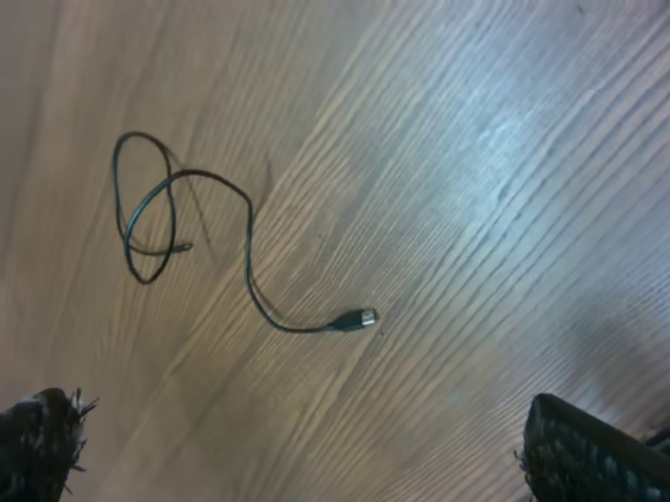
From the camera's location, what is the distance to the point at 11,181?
0.65 meters

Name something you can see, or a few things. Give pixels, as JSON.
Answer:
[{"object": "looped cable", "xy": [249, 258]}]

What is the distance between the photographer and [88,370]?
689mm

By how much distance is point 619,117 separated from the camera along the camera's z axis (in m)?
0.31

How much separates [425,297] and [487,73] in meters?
0.19

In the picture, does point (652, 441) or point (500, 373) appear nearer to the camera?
point (652, 441)

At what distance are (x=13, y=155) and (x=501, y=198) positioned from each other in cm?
65.8

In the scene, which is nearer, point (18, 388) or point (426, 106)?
point (426, 106)

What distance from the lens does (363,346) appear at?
44.5 cm

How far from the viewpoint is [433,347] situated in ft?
1.35

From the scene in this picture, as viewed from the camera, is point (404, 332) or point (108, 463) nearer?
point (404, 332)

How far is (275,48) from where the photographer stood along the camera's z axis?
41.1 cm

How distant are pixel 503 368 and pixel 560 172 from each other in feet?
0.54

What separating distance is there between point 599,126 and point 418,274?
0.565ft

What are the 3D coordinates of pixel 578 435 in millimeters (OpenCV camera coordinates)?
(43, 32, 82)

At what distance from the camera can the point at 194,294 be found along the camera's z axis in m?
0.54

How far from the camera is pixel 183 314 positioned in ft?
1.82

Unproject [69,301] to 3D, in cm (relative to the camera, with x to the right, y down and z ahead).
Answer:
(-41.0, 7.9, 67.1)
